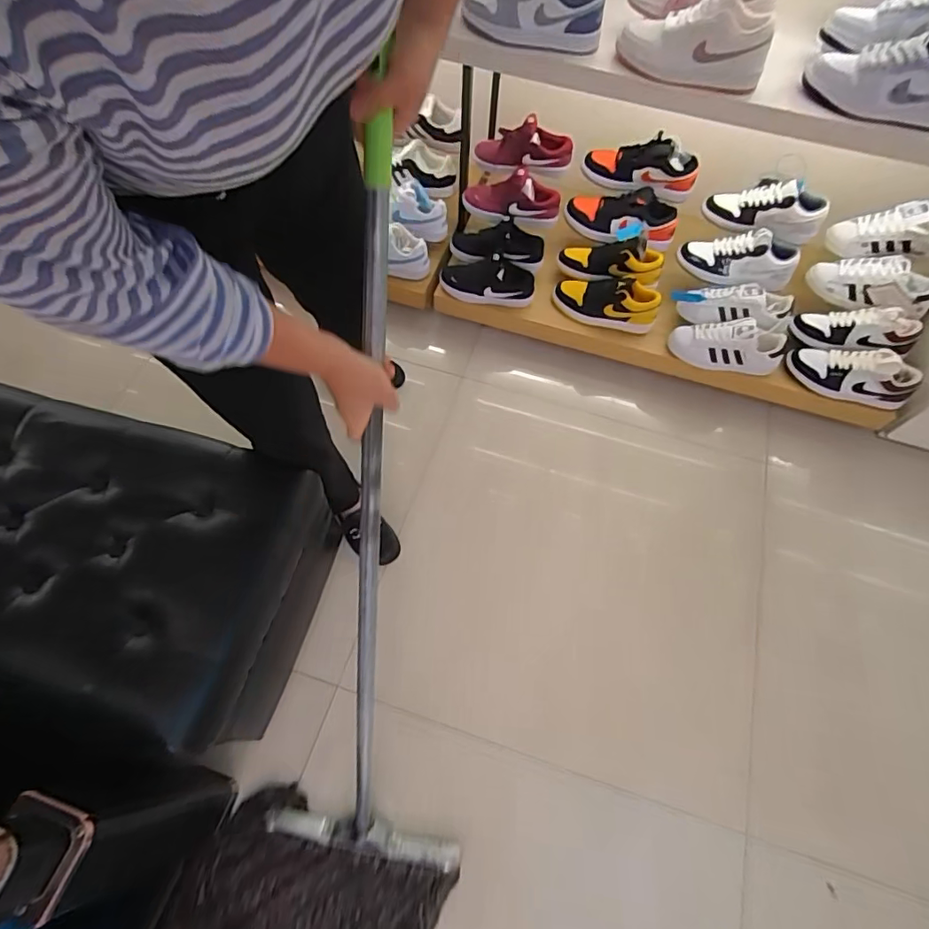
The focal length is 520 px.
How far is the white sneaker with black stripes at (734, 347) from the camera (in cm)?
127.6
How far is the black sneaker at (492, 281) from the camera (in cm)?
132.2
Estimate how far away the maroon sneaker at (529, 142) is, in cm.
131.1
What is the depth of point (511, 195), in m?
1.27
